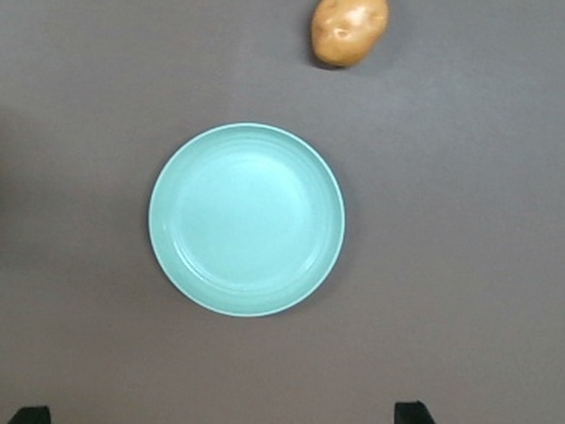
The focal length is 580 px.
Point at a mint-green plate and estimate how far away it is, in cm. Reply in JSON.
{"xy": [248, 217], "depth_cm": 60.0}
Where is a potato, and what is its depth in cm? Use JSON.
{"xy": [351, 18], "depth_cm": 53.7}
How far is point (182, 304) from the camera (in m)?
0.619
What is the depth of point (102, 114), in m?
0.599
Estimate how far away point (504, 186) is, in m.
0.602
